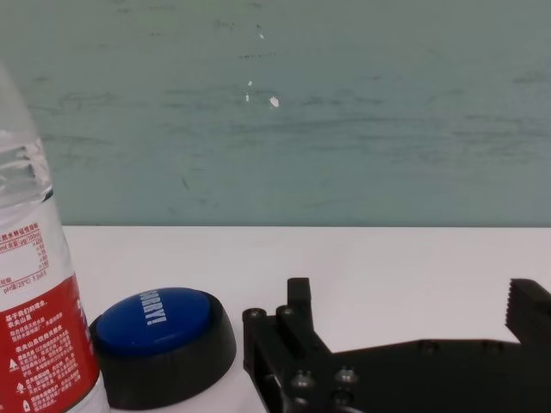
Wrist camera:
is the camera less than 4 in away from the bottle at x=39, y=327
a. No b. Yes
a
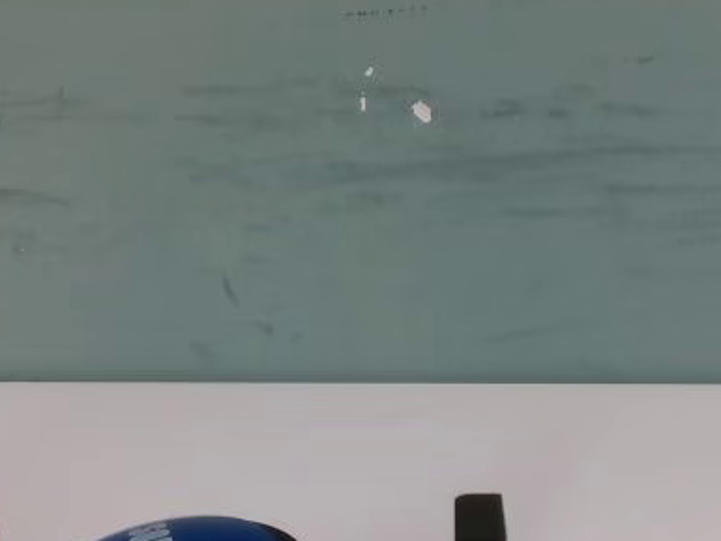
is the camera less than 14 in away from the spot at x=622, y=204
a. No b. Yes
a
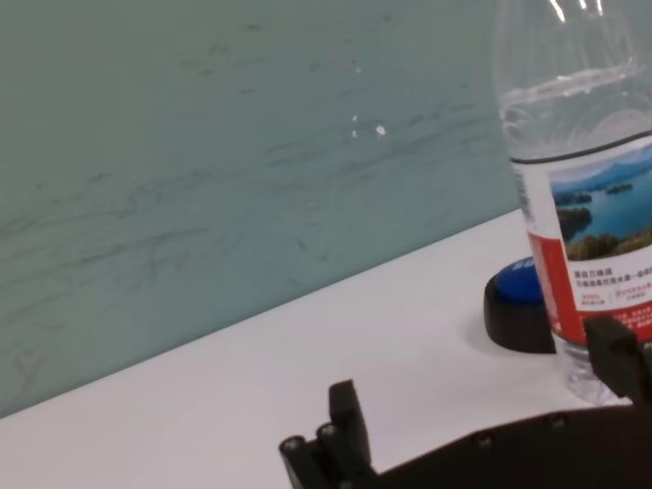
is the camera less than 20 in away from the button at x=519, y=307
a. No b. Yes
b
